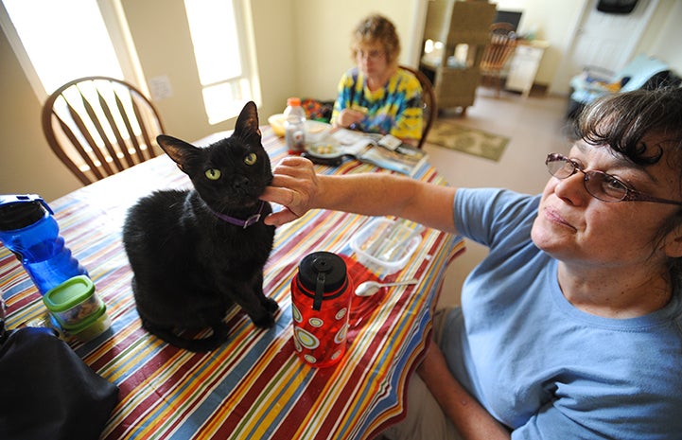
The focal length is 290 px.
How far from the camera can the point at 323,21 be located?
2.80m

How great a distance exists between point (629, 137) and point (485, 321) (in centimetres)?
47

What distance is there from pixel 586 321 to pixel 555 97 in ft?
20.3

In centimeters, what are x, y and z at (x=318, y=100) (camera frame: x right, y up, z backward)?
(-24, 127, -313)

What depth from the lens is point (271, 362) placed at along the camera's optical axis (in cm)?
59

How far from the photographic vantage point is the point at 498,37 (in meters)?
4.60

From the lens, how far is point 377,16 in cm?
165

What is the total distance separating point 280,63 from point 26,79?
6.31 feet

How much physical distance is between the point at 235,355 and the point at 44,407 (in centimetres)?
28

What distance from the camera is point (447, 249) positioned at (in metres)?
0.94

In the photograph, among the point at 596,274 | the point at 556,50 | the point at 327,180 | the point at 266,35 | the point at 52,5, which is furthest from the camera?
the point at 556,50

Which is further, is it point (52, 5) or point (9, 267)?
point (52, 5)

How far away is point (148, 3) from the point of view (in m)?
1.75

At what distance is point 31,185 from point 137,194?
1.18 metres

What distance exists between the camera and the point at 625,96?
1.75 ft

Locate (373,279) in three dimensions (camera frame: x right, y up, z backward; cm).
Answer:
(8, -16, -77)

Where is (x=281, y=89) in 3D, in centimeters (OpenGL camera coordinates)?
(-62, 135, -304)

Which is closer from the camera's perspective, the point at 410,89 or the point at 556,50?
the point at 410,89

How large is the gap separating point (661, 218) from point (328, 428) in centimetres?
64

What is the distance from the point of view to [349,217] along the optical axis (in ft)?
3.26

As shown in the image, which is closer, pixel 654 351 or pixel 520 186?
pixel 654 351

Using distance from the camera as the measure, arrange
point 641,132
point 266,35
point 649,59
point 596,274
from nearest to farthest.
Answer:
point 641,132 → point 596,274 → point 266,35 → point 649,59

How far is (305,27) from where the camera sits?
290 centimetres
